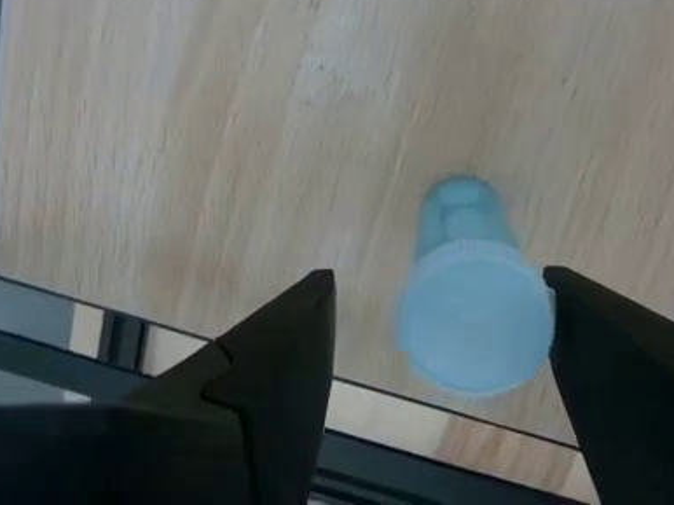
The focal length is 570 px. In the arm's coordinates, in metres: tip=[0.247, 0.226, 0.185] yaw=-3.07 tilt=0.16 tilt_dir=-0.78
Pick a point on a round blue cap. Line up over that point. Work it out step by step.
Round blue cap: at (472, 304)
Where the gripper would land: (438, 296)
Error right in the picture ~ 0.005 m
Error up in the picture ~ 0.006 m
Picture right, in the arm's axes = (cos(yaw), sin(yaw)) = (cos(-3.07), sin(-3.07)) = (-0.997, -0.072)
Picture up, in the arm's axes = (-sin(yaw), cos(yaw)) = (0.072, -0.997)
Move = error right * picture right + error up * picture up = 0.005 * (-0.997, -0.072) + 0.006 * (0.072, -0.997) = (-0.005, -0.006) m
Goal = tip + move = (0.247, 0.226) + (-0.005, -0.006) = (0.242, 0.220) m
Distance to move = sqrt((-0.005)**2 + (-0.006)**2) = 0.008 m
Lined up before the move (within 0.02 m)? 0.008 < 0.02, so yes
